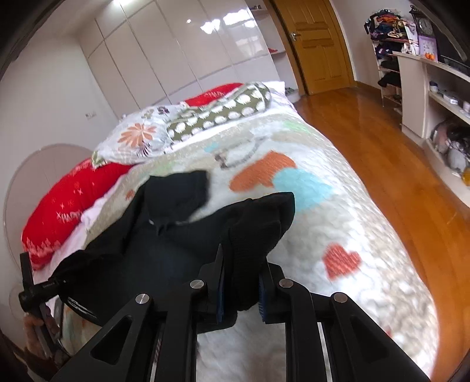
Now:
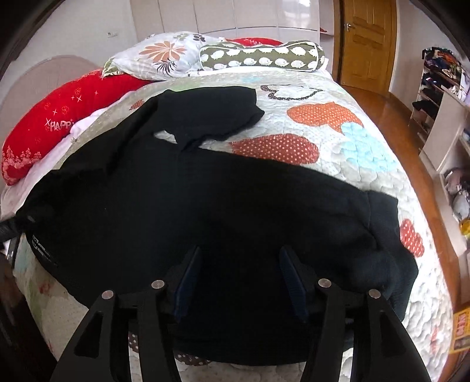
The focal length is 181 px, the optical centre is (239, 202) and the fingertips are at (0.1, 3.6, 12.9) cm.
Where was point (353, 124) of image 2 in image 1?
[285, 170]
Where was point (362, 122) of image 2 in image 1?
[296, 162]
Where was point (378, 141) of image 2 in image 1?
[311, 174]
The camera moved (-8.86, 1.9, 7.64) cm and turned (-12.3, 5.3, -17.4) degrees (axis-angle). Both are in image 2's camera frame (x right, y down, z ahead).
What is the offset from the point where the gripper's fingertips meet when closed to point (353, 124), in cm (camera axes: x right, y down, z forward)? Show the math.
Match in image 1: (285, 170)
Lens distortion: too large to triangulate
Estimated depth ≈ 19.8 cm
Right of the camera ≈ 15.9 cm
Down from the camera ≈ -11.0 cm
Offset = (right, down, depth) − fingertips = (15.9, -11.0, 19.8) − (0.1, 3.6, 12.9) = (15.8, -14.6, 6.9) cm
Is that point where the fingertips would close? no
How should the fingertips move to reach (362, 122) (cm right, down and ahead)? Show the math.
Match in image 1: (296, 162)
Lens distortion: too large to triangulate
Estimated depth ≈ 20.2 cm
Right of the camera ≈ 18.3 cm
Down from the camera ≈ -11.9 cm
Offset = (right, down, depth) − fingertips = (18.3, -11.9, 20.2) − (0.1, 3.6, 12.9) = (18.2, -15.5, 7.3) cm
Is that point where the fingertips would close? no
